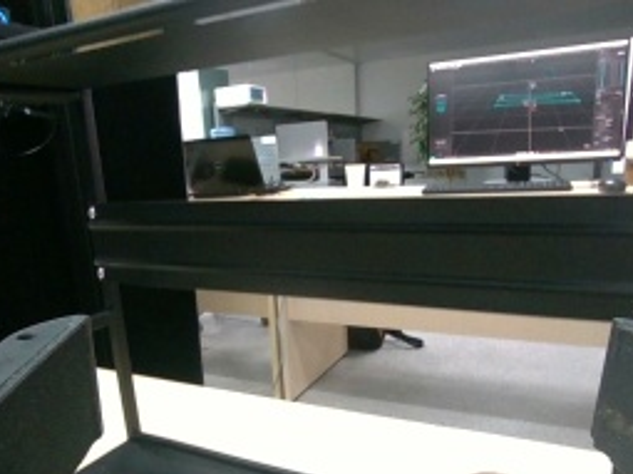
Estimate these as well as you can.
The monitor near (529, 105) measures 37 centimetres across.
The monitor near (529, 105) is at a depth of 186 centimetres.
